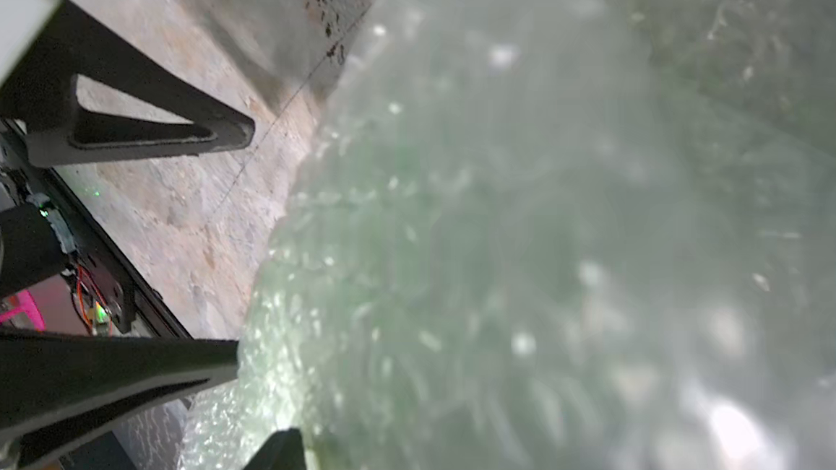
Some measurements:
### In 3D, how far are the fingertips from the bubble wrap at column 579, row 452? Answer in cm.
roughly 3.3 cm

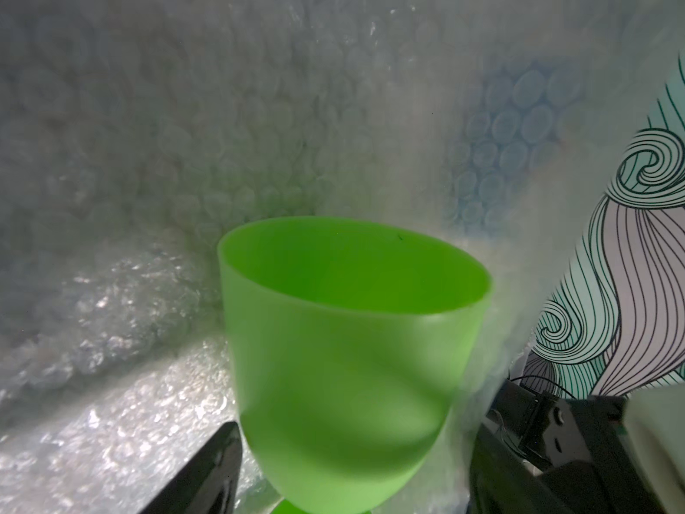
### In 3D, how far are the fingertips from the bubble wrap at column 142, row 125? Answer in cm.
roughly 10.7 cm

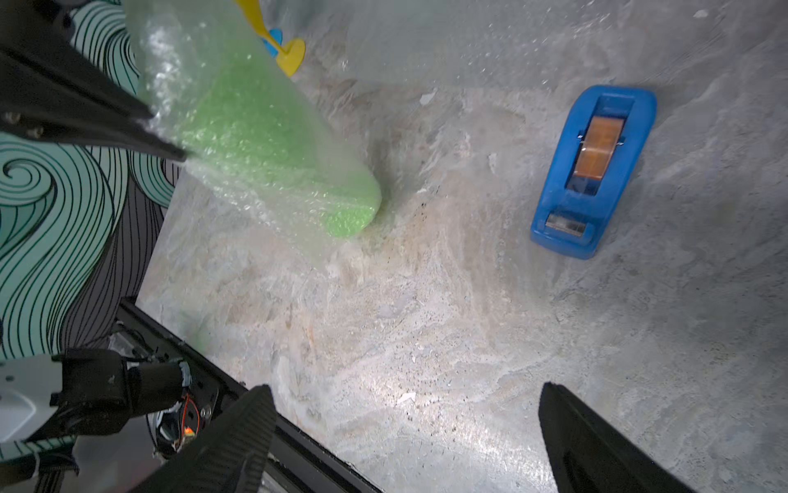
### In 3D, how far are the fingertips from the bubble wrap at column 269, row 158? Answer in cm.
roughly 16.6 cm

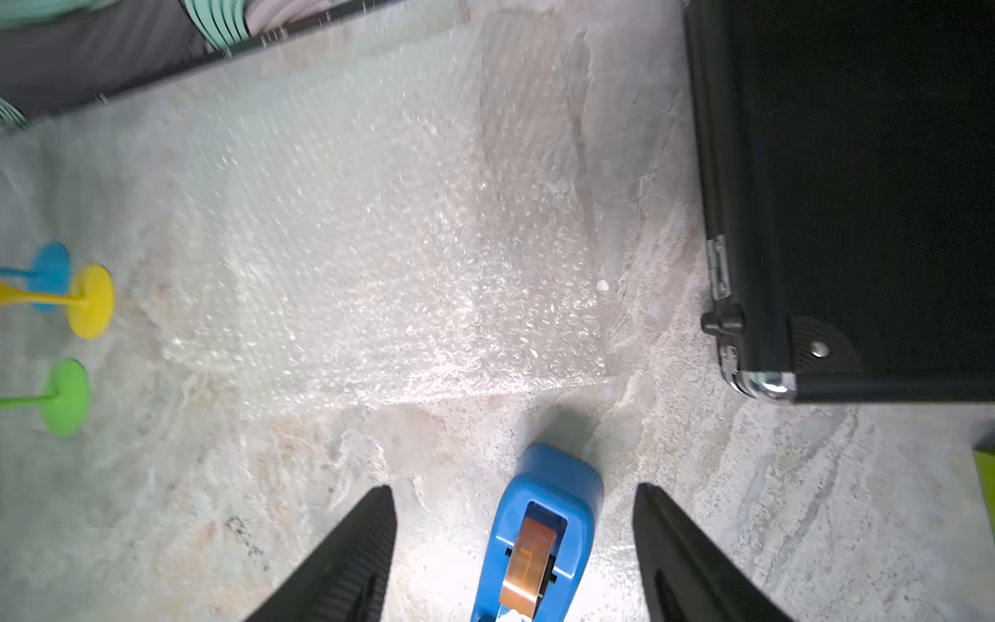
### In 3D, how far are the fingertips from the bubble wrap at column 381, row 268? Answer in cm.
roughly 22.8 cm

